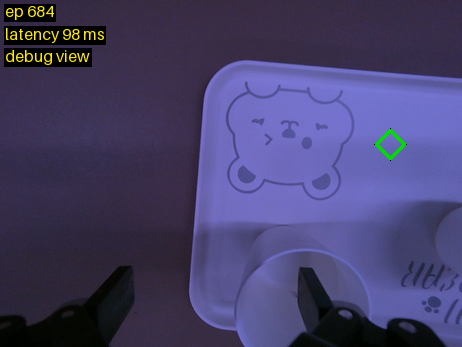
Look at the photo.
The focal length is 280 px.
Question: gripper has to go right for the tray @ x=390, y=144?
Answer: Yes.

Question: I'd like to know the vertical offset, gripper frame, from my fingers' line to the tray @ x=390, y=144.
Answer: Up by 8.2 cm.

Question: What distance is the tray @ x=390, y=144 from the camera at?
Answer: 22.6 cm.

